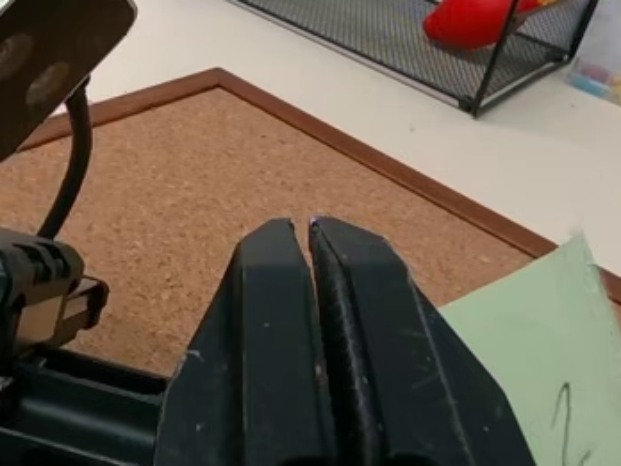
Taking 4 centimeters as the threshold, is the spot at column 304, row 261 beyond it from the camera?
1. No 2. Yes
2
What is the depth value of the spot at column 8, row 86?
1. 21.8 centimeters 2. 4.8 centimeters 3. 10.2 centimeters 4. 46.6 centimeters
3
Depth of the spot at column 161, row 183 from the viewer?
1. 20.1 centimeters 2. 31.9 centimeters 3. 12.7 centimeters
2
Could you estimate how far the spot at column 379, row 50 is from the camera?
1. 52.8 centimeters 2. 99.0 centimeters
1
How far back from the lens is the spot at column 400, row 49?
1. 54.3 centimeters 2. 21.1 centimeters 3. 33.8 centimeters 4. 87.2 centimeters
1
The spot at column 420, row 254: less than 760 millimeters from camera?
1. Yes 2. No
1
